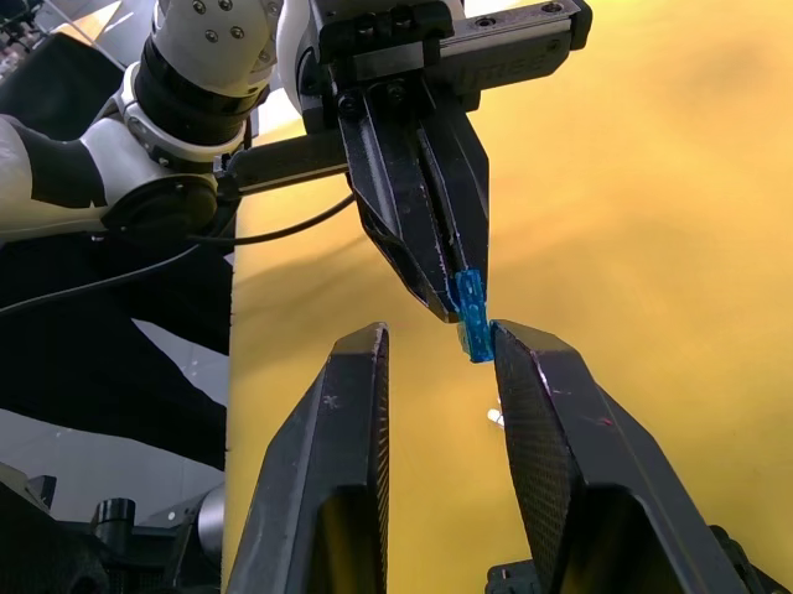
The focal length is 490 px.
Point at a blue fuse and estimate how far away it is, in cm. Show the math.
Location: (472, 328)
Edges: (464, 270), (479, 362)
Size in pixels = sqrt((479 - 464)**2 + (362 - 270)**2) = 93 px
Physical size ~ 1.9 cm
Distance = focal length * physical size / size in pixels = 490 * 1.9 / 93 = 10.0 cm
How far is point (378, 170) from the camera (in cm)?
12.2
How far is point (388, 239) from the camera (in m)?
0.12
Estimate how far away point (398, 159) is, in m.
0.12
